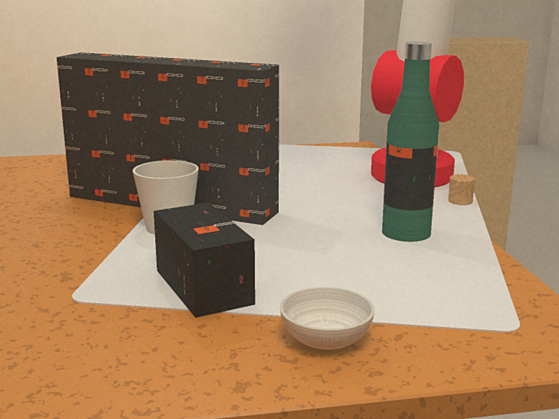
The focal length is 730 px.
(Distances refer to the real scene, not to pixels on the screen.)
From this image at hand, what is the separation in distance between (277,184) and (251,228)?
73mm

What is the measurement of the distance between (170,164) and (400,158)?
291mm

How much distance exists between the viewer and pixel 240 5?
53.25 inches

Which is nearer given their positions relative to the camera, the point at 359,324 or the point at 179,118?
the point at 359,324

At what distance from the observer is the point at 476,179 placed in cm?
262.2

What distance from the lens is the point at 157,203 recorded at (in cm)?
87.7

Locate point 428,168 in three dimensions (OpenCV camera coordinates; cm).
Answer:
(17.4, -4.8, 85.6)

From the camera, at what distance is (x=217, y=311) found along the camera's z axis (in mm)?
705

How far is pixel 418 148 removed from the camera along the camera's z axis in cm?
84.3

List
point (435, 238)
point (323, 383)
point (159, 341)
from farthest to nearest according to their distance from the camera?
point (435, 238), point (159, 341), point (323, 383)

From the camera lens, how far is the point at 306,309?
0.681m

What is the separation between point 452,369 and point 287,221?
37.7 centimetres

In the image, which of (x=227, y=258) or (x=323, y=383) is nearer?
(x=323, y=383)

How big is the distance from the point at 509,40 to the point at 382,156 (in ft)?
5.233

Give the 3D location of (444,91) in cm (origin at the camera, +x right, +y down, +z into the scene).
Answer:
(23.4, -16.8, 104.4)

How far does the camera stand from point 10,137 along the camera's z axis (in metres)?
1.358

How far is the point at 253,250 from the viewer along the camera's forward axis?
702mm

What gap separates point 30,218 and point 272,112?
1.138 feet

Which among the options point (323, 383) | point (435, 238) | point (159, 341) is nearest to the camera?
point (323, 383)

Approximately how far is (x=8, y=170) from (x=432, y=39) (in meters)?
0.687

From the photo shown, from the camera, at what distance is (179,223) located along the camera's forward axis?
73.6 cm

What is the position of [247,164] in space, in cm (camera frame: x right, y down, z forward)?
(-4.0, -5.6, 91.4)

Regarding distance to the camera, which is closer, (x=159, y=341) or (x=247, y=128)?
(x=159, y=341)
